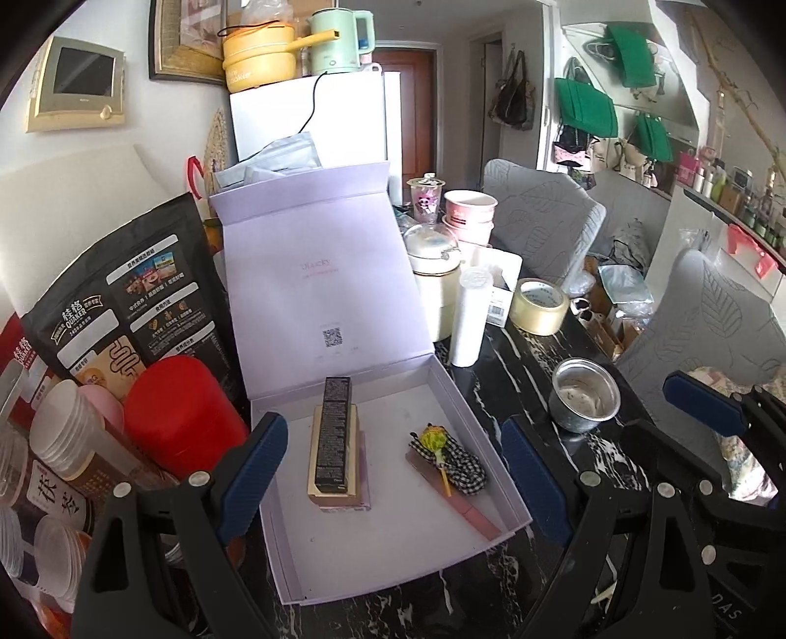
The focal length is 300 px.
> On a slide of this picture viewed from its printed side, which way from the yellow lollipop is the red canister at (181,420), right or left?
left
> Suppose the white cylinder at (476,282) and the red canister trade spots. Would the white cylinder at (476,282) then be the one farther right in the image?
no
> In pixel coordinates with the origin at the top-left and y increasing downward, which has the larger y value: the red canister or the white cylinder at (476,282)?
the red canister
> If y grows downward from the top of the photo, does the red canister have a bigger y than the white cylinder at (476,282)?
yes
